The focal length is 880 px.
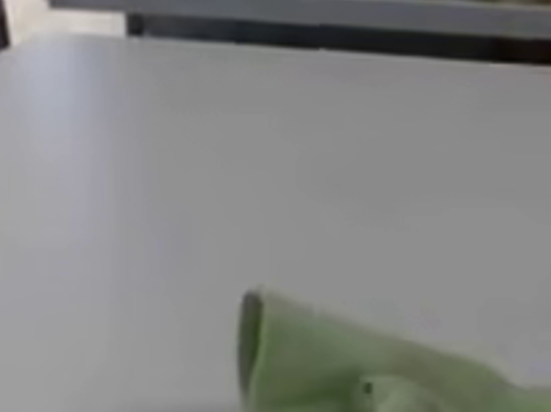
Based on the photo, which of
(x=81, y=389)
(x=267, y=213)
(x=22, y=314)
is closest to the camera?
(x=81, y=389)

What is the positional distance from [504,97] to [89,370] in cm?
35.8

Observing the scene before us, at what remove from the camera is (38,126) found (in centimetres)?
52.8

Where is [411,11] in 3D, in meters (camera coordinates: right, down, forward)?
(0.172, -0.240, 1.139)

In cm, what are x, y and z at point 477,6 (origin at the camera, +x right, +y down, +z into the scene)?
(25.2, -24.3, 111.8)

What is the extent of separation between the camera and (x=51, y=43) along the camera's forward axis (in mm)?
677

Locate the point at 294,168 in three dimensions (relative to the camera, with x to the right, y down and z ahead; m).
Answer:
(0.010, -0.018, 0.469)

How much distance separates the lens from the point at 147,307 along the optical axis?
13.76 inches

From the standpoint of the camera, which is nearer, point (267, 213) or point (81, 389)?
point (81, 389)

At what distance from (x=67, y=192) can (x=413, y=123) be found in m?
0.21

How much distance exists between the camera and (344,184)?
0.45 meters

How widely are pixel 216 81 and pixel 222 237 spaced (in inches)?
8.69

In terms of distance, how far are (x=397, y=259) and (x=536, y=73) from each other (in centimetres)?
28.4

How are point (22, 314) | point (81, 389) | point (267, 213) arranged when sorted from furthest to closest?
point (267, 213) > point (22, 314) > point (81, 389)

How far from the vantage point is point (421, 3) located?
113.2cm

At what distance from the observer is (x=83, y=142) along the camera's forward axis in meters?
0.51

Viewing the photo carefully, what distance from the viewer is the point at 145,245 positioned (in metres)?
0.40

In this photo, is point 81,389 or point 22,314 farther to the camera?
point 22,314

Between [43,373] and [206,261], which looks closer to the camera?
[43,373]

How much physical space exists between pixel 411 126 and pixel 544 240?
14.9 cm

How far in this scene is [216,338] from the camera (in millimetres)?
329

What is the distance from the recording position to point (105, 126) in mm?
527

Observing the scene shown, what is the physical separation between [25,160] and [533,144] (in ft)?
0.91
